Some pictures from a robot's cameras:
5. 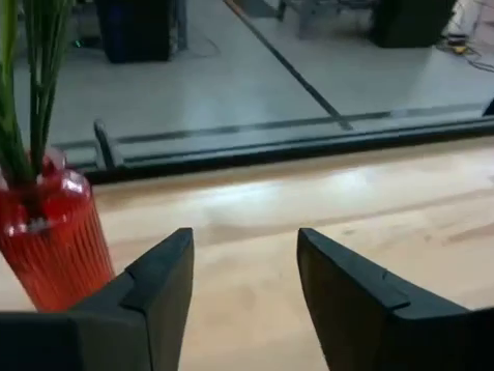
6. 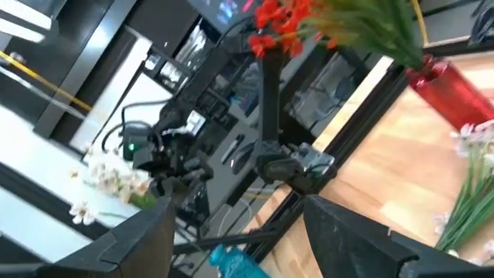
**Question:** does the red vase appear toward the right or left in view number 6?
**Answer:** Right.

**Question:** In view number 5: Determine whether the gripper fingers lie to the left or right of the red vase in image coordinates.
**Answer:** Right.

